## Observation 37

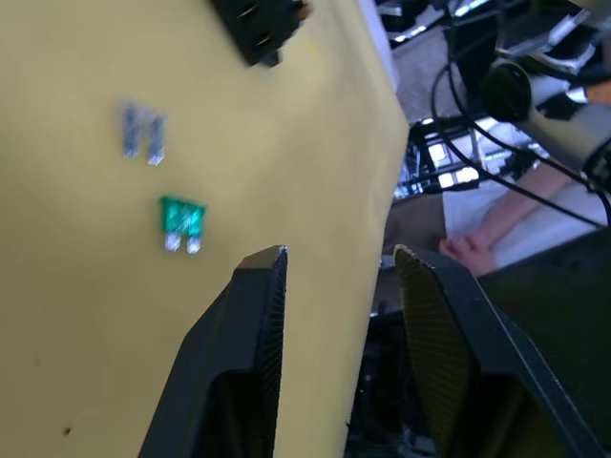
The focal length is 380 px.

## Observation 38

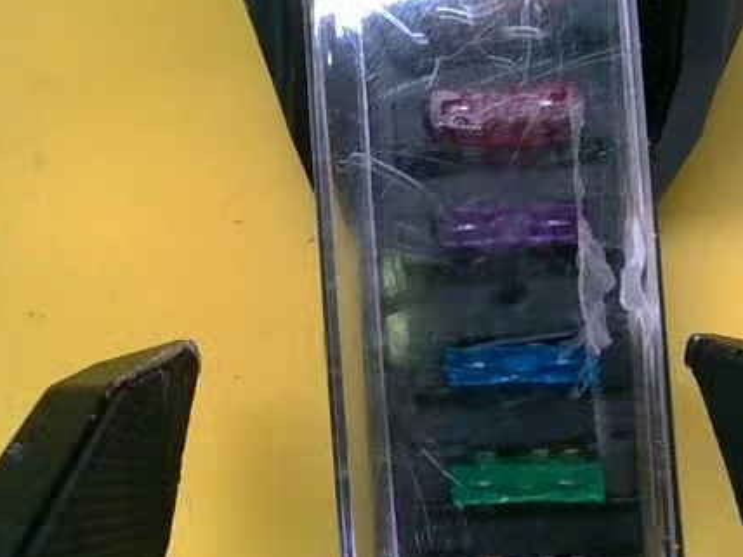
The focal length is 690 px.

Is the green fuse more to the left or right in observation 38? right
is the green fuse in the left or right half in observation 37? left
